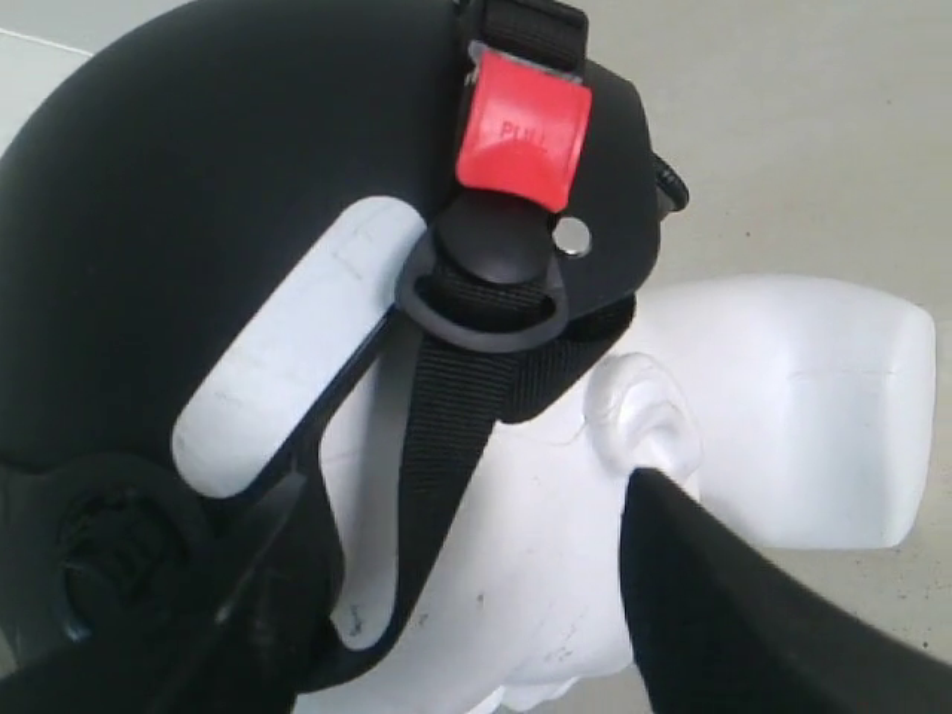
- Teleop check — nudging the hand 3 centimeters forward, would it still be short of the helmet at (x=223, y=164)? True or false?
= true
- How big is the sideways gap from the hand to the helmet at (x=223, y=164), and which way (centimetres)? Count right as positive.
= -5.1
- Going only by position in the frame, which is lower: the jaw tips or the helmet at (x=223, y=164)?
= the jaw tips
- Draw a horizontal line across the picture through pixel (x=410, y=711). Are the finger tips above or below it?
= above
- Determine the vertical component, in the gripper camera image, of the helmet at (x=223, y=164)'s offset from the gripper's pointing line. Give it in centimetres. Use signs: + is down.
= -5.0
